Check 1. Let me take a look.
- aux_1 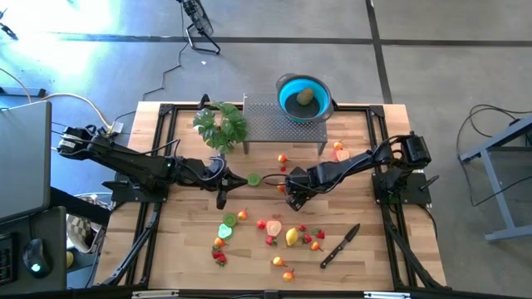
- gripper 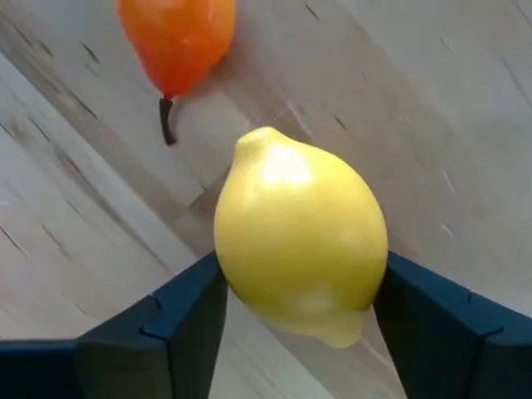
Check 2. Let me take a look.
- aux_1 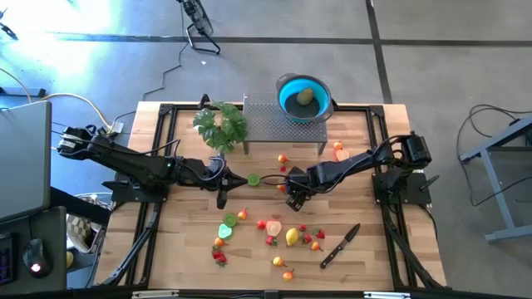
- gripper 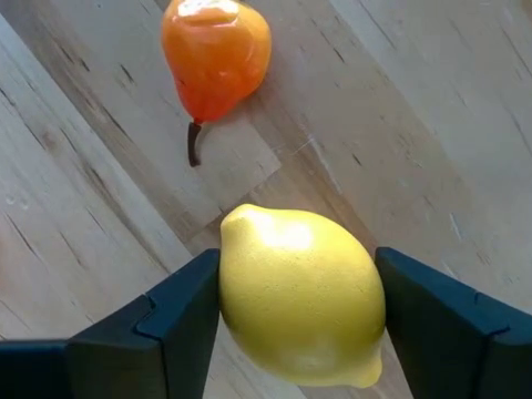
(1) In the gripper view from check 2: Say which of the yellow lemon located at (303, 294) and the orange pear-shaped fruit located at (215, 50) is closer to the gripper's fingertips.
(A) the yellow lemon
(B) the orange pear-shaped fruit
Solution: (A)
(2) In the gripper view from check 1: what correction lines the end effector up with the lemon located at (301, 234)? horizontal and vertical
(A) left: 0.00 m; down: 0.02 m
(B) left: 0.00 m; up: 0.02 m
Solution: (B)
